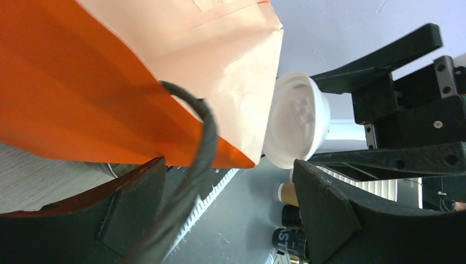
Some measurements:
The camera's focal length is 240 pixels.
the white lid at <298, 122> distance (gripper tips) (cm): 9.7
